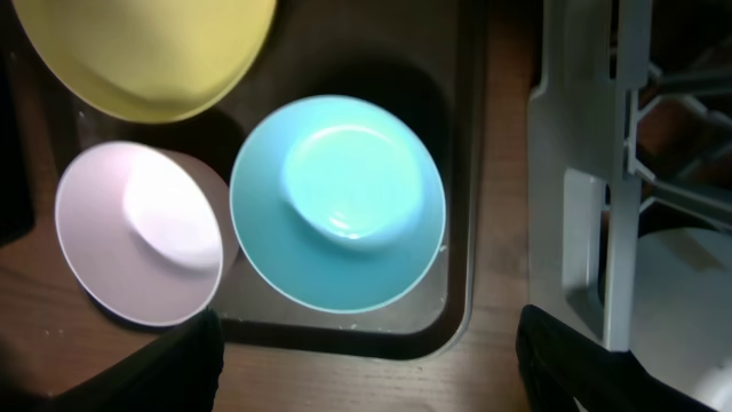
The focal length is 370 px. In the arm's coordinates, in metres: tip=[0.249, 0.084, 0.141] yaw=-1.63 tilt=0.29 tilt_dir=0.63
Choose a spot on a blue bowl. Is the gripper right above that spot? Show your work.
Blue bowl: at (341, 279)
Going straight down, the gripper lands at: (406, 213)
Error right in the image ≈ -0.038 m
Error up in the image ≈ -0.039 m
Image right, in the arm's axes = (cos(yaw), sin(yaw)) = (cos(-1.63), sin(-1.63)) = (-0.059, -0.998)
Image up, in the arm's axes = (-sin(yaw), cos(yaw)) = (0.998, -0.059)
Move = error right × image right + error up × image up = -0.038 × (-0.059, -0.998) + (-0.039) × (0.998, -0.059) = (-0.037, 0.040) m
New position = tip + move = (0.249, 0.084) + (-0.037, 0.040) = (0.212, 0.124) m
Distance to move = √((-0.037)² + 0.040²) = 0.054 m
Lined up (within 0.02 m)? 0.054 ≥ 0.02, so no
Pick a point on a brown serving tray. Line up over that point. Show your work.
Brown serving tray: at (390, 52)
Going straight down, the gripper lands at: (406, 213)
Error right in the image ≈ -0.013 m
Error up in the image ≈ 0.096 m
Image right, in the arm's axes = (cos(yaw), sin(yaw)) = (cos(-1.63), sin(-1.63)) = (-0.059, -0.998)
Image up, in the arm's axes = (-sin(yaw), cos(yaw)) = (0.998, -0.059)
Move = error right × image right + error up × image up = -0.013 × (-0.059, -0.998) + 0.096 × (0.998, -0.059) = (0.097, 0.007) m
New position = tip + move = (0.249, 0.084) + (0.097, 0.007) = (0.346, 0.091) m
Distance to move = √(0.097² + 0.007²) = 0.097 m
Lined up before the move (within 0.02 m)? 0.097 ≥ 0.02, so no
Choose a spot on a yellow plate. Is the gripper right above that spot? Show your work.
Yellow plate: at (151, 57)
Going straight down, the gripper lands at: (406, 213)
Error right in the image ≈ -0.173 m
Error up in the image ≈ 0.098 m
Image right, in the arm's axes = (cos(yaw), sin(yaw)) = (cos(-1.63), sin(-1.63)) = (-0.059, -0.998)
Image up, in the arm's axes = (-sin(yaw), cos(yaw)) = (0.998, -0.059)
Move = error right × image right + error up × image up = -0.173 × (-0.059, -0.998) + 0.098 × (0.998, -0.059) = (0.108, 0.167) m
New position = tip + move = (0.249, 0.084) + (0.108, 0.167) = (0.357, 0.251) m
Distance to move = √(0.108² + 0.167²) = 0.199 m
Lined up (within 0.02 m)? 0.199 ≥ 0.02, so no
